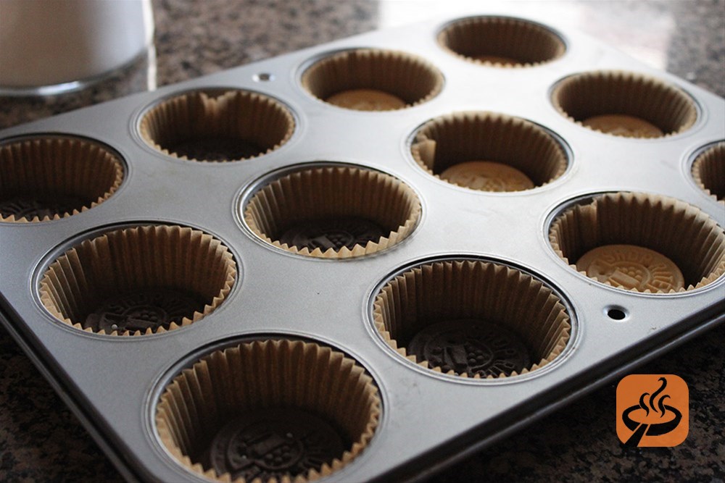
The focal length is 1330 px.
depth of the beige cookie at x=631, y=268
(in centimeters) 52.8 centimeters
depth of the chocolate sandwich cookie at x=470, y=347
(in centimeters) 48.1 centimeters
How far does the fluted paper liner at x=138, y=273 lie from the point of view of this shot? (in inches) 19.8 inches
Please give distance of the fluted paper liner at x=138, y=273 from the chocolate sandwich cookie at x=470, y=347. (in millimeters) 129 millimeters
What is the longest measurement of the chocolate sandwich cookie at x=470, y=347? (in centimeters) 4.3 centimeters
